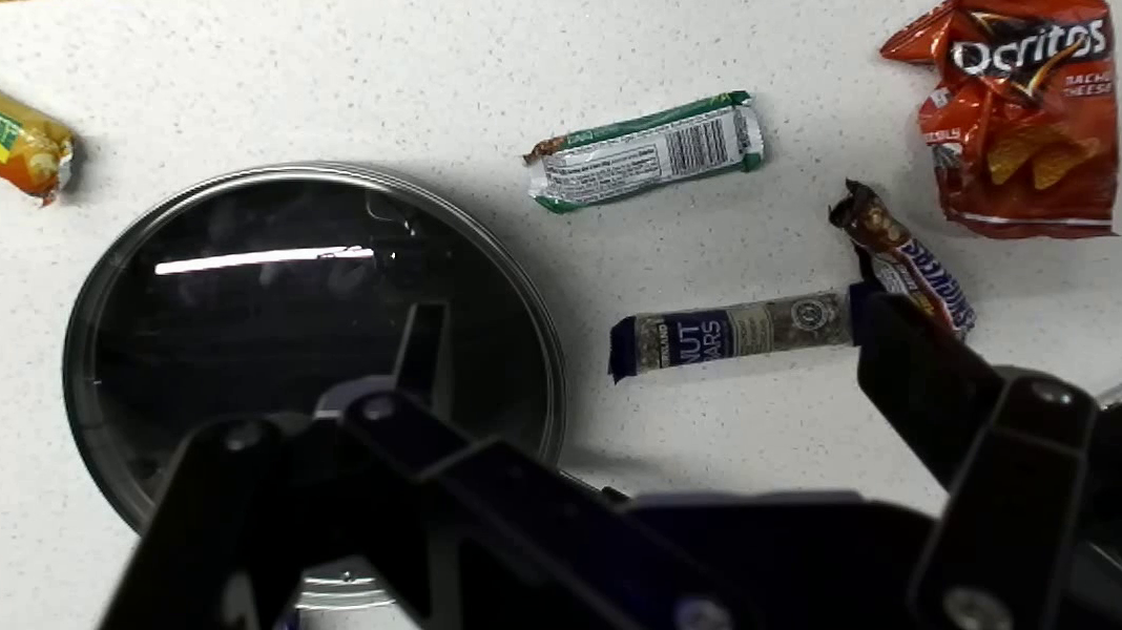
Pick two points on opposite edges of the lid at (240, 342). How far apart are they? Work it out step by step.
Real size ≈ 26.4 cm
Edge pixels: (64, 372), (536, 293)
Apparent size = √((536 - 64)² + (372 - 293)²) = 479 px
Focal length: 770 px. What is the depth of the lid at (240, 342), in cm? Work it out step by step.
Distance = focal length · real size / apparent size = 770 · 26.4 / 479 = 42.4 cm
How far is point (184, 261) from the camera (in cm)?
45.3
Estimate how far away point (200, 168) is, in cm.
45.0
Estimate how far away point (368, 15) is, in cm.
42.3
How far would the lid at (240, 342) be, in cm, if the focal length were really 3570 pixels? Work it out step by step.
Distance = focal length · real size / apparent size = 3570 · 26.4 / 479 = 196.8 cm
